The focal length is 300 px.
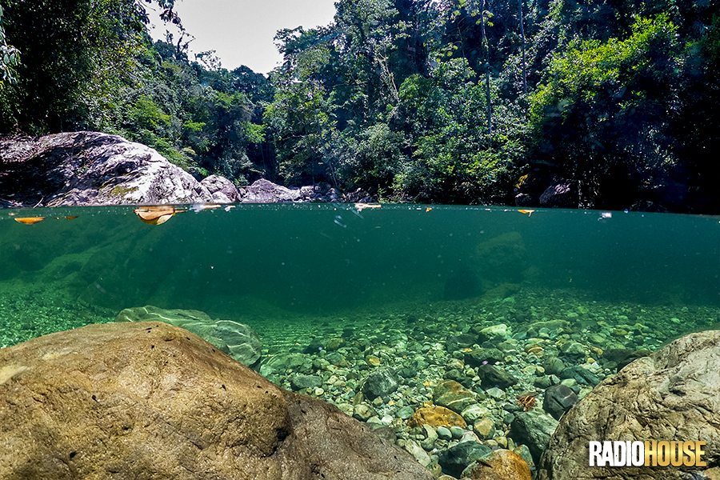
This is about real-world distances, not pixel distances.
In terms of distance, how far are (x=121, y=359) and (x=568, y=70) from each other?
20.0m

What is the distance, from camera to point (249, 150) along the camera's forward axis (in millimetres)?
41500

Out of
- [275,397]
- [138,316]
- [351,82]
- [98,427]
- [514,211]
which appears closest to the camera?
[98,427]

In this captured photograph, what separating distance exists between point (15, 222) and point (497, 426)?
1671cm

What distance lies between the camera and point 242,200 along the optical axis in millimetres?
25719

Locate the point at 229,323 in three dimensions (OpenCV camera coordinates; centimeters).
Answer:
(-266, 170, 615)

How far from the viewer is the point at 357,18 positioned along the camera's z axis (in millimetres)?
30688

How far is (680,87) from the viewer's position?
12562mm

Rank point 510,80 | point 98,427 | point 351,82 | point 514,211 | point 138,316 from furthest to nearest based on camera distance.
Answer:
point 351,82, point 510,80, point 514,211, point 138,316, point 98,427

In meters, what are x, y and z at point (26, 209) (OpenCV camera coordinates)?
(-11.28, -1.04, 10.25)

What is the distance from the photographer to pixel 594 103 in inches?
577

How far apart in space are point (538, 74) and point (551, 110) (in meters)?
10.1

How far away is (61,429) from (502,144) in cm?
2255

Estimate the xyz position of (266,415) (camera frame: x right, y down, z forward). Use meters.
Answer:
(-0.64, 1.21, 2.09)

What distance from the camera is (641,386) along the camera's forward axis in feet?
8.48

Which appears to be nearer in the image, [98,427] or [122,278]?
[98,427]

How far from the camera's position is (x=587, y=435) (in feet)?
8.71

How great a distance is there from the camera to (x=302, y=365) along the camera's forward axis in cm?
542

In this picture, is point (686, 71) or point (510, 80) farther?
point (510, 80)

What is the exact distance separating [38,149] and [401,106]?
24.4m

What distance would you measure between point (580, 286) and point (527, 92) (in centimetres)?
1604

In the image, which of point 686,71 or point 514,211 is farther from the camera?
point 514,211

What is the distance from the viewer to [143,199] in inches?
431
